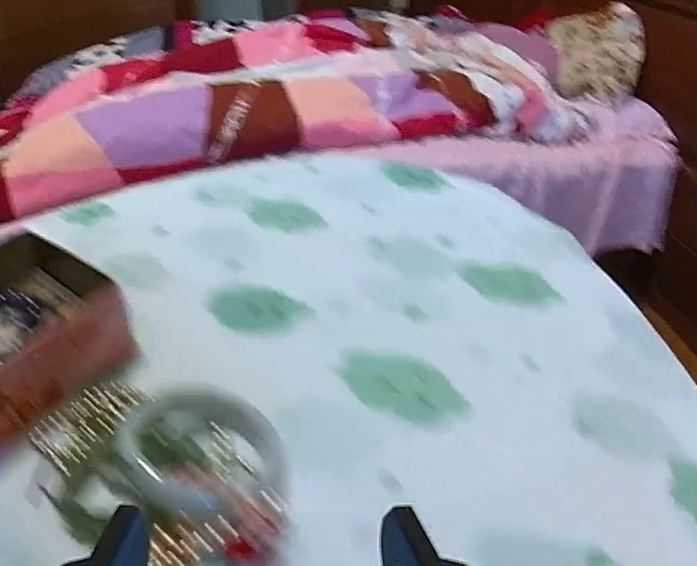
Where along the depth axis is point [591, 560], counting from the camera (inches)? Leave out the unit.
6.8
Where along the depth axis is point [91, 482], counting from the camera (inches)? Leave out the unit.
7.9
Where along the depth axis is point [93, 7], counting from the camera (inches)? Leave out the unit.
101.6
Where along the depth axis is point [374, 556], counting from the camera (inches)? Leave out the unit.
7.1
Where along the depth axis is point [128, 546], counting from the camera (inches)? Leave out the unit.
3.3
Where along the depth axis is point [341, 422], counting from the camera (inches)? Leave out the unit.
9.5
